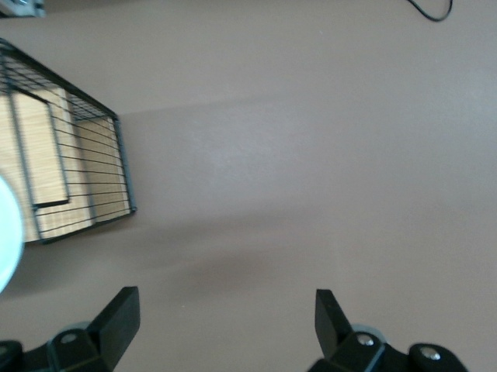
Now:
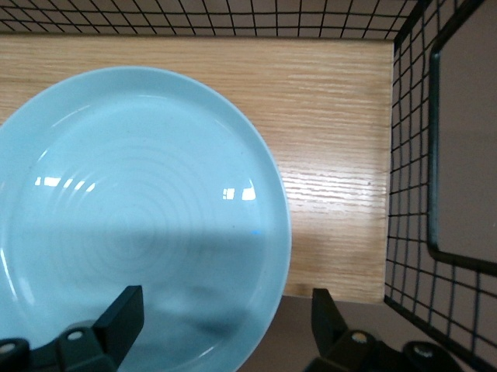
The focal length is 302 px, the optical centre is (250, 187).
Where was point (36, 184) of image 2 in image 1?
out of view
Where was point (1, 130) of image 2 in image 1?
out of view
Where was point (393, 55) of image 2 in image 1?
[61, 95]
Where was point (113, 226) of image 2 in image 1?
out of view
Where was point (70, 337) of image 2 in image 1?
on the gripper
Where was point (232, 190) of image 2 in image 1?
out of view
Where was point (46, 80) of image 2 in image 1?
out of view
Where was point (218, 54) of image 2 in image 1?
out of view
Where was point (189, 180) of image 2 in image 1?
out of view
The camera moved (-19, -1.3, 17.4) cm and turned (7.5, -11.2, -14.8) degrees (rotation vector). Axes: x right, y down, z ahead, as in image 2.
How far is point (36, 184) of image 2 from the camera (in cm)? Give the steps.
Match in image 1: out of view, so can't triangulate
Depth ≈ 18.2 cm
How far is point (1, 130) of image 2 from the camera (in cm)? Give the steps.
Match in image 1: out of view, so can't triangulate
Depth ≈ 16.8 cm
